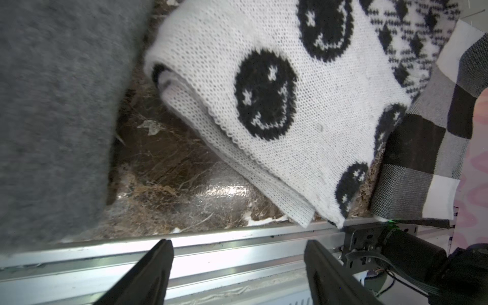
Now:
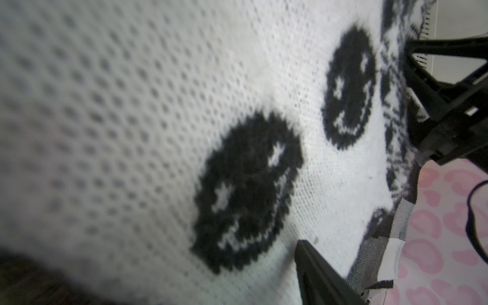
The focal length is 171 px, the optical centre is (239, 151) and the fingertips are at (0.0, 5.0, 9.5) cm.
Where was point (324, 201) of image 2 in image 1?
[324, 102]
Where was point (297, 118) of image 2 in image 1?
[282, 49]
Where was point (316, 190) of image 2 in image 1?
[314, 94]
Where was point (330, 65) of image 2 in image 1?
[297, 7]
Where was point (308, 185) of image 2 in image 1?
[306, 92]
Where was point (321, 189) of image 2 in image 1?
[318, 93]
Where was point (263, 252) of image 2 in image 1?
[282, 134]
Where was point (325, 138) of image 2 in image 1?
[310, 56]
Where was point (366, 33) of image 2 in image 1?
out of view
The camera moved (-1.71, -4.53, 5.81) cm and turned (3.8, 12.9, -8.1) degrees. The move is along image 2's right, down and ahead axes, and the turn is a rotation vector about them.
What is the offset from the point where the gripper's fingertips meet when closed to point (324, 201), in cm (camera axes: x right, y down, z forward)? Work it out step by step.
Match in image 1: (324, 102)
Lens distortion: small, but non-square pixels can throw off triangulation
Estimated depth ≈ 10.9 cm
Right of the camera ≈ 5.5 cm
Down from the camera ≈ 3.0 cm
From the fingertips = (right, down, depth) - fingertips = (5.5, 3.0, 10.9) - (0.0, 5.0, 9.5) = (5.5, -2.0, 1.4) cm
Between the fingers? no
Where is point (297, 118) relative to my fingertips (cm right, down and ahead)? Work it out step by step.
Match in image 1: (282, 49)
Lens distortion: small, but non-square pixels can throw off triangulation
Estimated depth ≈ 7.8 cm
Right of the camera = (x - centre x) · depth / focal length = (297 - 239) · 7.8 / 171 = 2.6 cm
Down from the camera = (y - centre y) · depth / focal length = (118 - 151) · 7.8 / 171 = -1.5 cm
From the fingertips = (right, down, depth) - fingertips = (2.6, -1.5, 7.8) - (0.0, 5.0, 9.5) = (2.6, -6.5, -1.7) cm
Between the fingers? no
